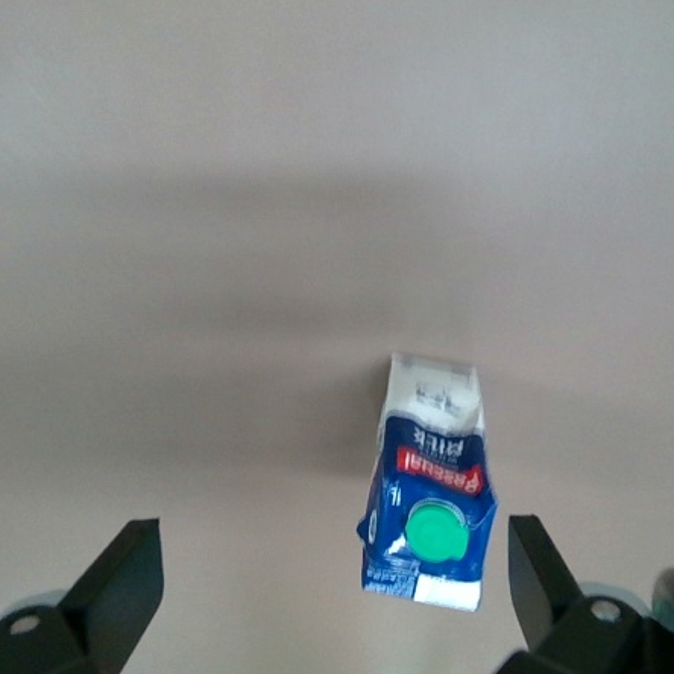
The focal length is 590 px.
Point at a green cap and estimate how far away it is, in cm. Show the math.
Position in the image: (436, 530)
Opposite edges: (406, 532), (468, 532)
Apparent size = 468 - 406 = 62 px
Real size ≈ 3.6 cm
Distance from the camera = focal length * real size / apparent size = 590 * 3.6 / 62 = 34.3 cm
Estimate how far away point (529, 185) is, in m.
0.476
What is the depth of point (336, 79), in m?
0.464
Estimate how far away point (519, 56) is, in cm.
45.1
